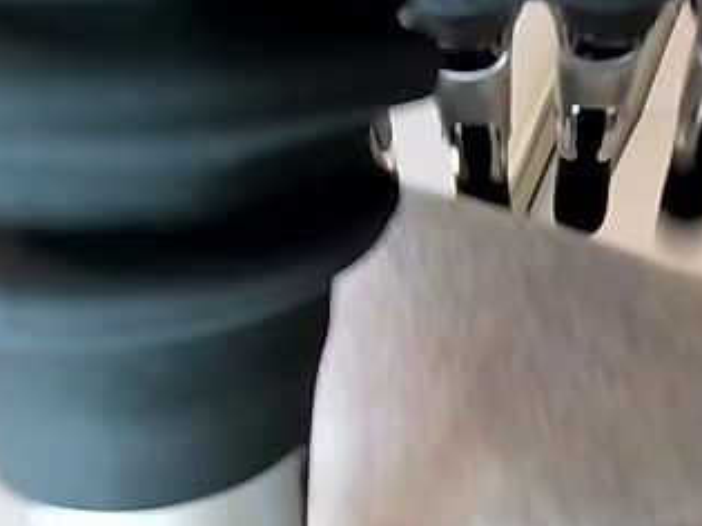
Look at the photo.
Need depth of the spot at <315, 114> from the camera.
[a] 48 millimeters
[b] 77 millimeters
a
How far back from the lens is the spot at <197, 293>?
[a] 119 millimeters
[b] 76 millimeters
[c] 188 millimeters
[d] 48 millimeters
d
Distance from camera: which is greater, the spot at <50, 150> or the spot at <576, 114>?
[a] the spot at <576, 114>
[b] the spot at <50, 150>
a
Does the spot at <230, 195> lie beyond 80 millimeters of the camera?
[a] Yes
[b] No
b
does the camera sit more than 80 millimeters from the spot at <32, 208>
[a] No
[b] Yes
a
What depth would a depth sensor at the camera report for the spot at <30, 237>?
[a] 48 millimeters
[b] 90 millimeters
a
